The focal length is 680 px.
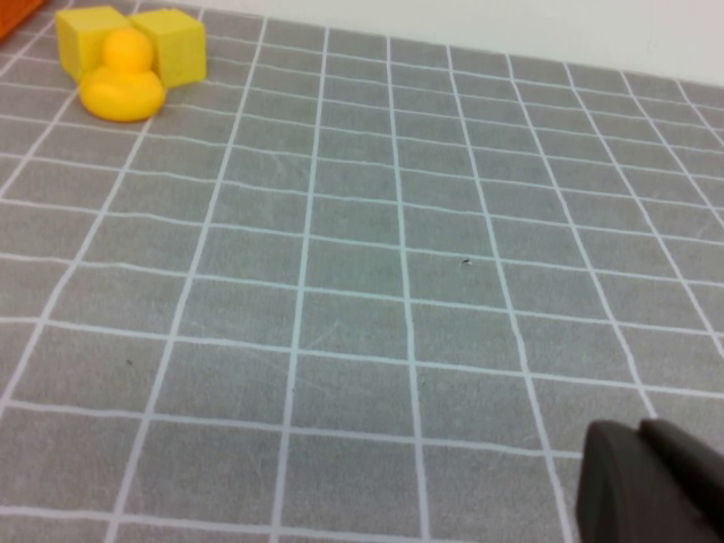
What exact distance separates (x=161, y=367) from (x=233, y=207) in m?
0.12

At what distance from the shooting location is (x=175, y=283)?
0.30 m

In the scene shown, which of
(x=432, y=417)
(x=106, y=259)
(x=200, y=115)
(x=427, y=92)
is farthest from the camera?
(x=427, y=92)

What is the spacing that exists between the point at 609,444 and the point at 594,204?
0.34 m

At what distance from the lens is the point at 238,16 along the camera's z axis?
0.55 m

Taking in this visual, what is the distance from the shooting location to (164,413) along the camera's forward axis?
248mm

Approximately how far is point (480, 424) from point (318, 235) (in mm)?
133

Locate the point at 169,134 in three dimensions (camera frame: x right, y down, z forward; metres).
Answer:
(-0.111, -0.092, 0.404)

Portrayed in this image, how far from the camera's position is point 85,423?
0.787ft

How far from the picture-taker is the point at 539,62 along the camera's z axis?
0.56 meters

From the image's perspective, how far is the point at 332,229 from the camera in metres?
0.35

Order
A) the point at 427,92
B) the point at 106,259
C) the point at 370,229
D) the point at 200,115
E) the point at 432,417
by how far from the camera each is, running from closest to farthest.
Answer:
1. the point at 432,417
2. the point at 106,259
3. the point at 370,229
4. the point at 200,115
5. the point at 427,92

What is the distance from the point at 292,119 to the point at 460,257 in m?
0.16

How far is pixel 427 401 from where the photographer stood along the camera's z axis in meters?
0.27

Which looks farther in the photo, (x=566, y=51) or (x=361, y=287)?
(x=566, y=51)

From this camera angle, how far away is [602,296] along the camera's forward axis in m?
0.34

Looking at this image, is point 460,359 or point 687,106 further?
point 687,106

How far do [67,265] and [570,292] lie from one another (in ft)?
0.78

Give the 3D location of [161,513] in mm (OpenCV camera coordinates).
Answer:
(-62, 71, 218)

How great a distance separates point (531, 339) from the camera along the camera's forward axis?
12.15 inches

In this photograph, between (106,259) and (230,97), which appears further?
(230,97)

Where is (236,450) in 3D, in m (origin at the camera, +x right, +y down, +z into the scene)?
(-0.042, 0.057, 0.240)

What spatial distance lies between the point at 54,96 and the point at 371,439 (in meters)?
0.30
